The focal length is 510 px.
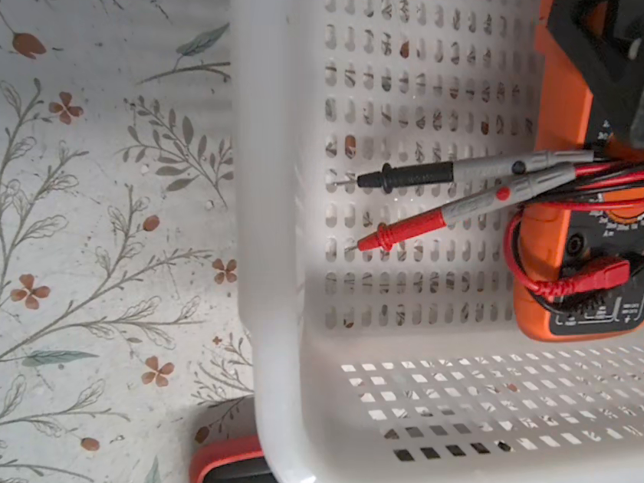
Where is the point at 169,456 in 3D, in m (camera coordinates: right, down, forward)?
(-0.073, 0.098, 0.242)

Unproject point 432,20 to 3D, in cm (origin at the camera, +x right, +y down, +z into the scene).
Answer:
(5.8, -10.5, 28.1)

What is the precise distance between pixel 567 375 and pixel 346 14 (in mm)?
200

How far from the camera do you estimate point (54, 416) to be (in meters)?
0.230

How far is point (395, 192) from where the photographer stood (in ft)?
0.903

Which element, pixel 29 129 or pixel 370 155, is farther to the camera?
pixel 370 155

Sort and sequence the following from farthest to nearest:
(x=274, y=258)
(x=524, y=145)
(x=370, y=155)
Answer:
1. (x=524, y=145)
2. (x=370, y=155)
3. (x=274, y=258)

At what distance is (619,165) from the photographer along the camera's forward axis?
0.228 m

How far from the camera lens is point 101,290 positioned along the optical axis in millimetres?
237

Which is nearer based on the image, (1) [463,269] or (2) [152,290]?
(2) [152,290]

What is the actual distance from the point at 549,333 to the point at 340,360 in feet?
0.344

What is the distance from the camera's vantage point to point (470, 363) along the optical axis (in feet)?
0.849

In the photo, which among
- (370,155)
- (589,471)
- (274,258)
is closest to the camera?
(274,258)

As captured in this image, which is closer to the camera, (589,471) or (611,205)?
(589,471)

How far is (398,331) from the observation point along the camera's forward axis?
0.274m

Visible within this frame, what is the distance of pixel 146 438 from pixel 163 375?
0.029 m

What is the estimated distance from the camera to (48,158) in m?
0.234

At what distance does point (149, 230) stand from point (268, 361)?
11.6cm

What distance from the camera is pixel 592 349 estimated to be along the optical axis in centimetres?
28.5

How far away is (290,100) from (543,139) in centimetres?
14.6

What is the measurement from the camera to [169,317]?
9.63 inches

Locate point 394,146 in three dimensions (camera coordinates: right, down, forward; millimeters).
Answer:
(38, -44, 275)

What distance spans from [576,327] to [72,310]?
0.239 meters
